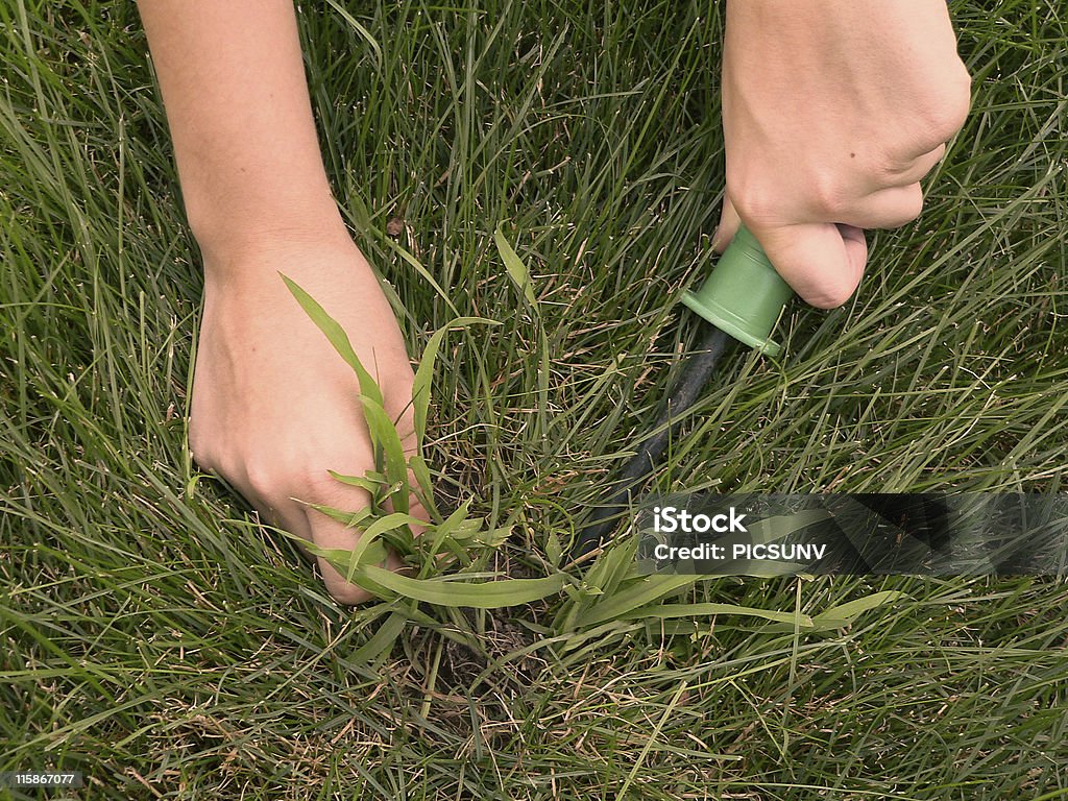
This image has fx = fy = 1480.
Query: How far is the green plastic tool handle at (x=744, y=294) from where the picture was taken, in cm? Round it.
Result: 56
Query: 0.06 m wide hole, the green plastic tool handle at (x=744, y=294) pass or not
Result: yes
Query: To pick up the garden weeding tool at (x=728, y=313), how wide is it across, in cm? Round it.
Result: 3
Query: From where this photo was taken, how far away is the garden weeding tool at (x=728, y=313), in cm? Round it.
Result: 57
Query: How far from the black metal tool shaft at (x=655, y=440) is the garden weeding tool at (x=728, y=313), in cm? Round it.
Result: 6
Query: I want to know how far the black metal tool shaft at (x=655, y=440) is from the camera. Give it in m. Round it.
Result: 0.57
